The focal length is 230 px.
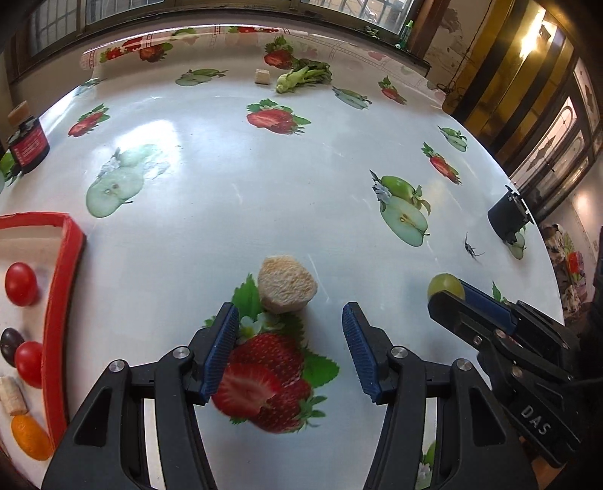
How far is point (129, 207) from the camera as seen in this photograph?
146mm

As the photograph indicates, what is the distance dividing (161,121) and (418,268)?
0.994 feet

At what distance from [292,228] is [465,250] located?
198mm

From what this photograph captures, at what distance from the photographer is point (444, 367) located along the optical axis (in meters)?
0.068

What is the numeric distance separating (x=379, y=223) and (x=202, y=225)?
0.467 feet

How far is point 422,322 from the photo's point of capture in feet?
0.490

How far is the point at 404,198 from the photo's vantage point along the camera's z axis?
8.57 inches

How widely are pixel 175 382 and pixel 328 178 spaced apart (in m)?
0.193

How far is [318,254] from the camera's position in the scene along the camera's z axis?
0.524 feet

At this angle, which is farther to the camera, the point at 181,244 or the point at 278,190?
the point at 278,190

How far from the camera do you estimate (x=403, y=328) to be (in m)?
0.144

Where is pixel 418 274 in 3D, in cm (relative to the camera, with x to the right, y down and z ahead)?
(10.7, 2.3, 17.1)

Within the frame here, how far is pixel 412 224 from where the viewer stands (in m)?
0.200

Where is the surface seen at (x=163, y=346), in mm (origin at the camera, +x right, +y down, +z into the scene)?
(-71, 56, 108)

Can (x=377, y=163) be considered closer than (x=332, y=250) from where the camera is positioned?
No

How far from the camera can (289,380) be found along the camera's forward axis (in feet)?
0.377

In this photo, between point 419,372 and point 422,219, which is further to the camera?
point 422,219
